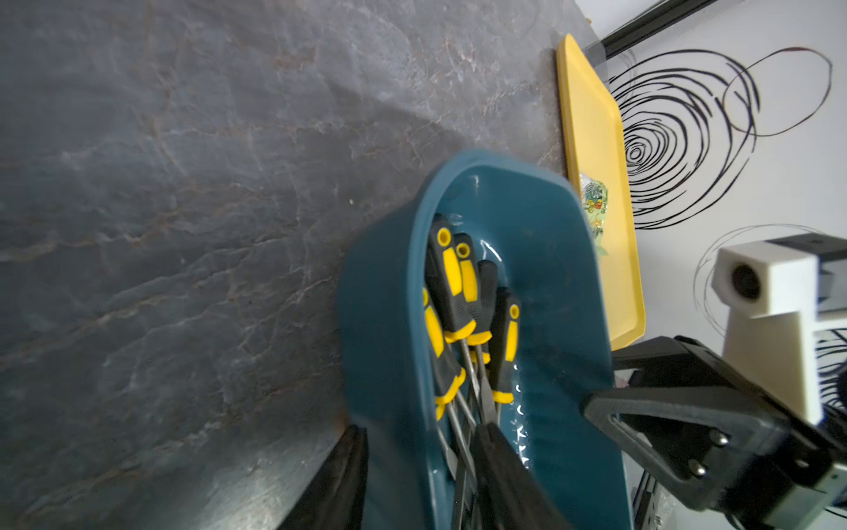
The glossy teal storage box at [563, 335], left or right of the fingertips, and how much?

Right by 9.6 centimeters

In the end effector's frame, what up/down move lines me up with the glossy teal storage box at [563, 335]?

Down by 4.0 centimeters

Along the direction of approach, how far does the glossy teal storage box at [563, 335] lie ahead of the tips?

9.6 centimeters

